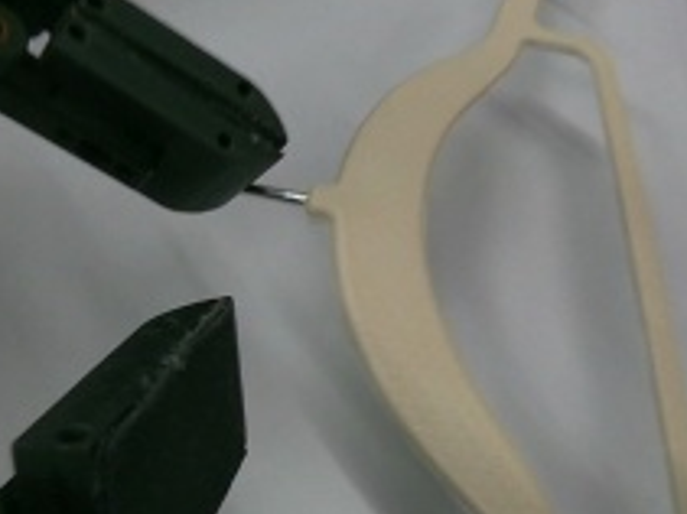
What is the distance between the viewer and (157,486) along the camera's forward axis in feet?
0.24

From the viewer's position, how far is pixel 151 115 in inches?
4.67

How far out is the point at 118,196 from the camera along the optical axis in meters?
0.22

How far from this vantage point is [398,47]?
0.25 metres

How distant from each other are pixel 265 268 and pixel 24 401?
0.06m

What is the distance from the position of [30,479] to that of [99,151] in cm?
7.1

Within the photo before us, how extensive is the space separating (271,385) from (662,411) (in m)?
0.09

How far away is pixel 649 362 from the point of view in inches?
6.14

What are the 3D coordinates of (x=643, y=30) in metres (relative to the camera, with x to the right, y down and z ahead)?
(0.103, -0.078, 0.236)

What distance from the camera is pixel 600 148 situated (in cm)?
20.2

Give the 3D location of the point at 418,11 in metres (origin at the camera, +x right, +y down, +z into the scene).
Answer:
(0.028, -0.089, 0.259)

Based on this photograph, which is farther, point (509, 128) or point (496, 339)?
point (509, 128)

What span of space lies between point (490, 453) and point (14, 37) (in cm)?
9.5

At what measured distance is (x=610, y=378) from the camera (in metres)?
0.15

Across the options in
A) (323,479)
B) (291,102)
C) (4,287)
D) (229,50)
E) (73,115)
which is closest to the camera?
(73,115)

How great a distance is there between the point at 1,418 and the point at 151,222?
0.209ft

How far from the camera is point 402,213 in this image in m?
0.14

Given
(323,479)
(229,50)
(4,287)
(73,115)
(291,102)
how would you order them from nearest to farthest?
(73,115) → (323,479) → (4,287) → (291,102) → (229,50)

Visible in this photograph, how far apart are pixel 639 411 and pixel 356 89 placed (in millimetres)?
138

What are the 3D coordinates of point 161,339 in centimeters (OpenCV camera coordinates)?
(-2.1, 1.0, 8.5)

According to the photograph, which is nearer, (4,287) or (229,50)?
(4,287)

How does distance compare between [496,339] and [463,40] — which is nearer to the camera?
[496,339]

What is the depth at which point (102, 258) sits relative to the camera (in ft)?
0.67
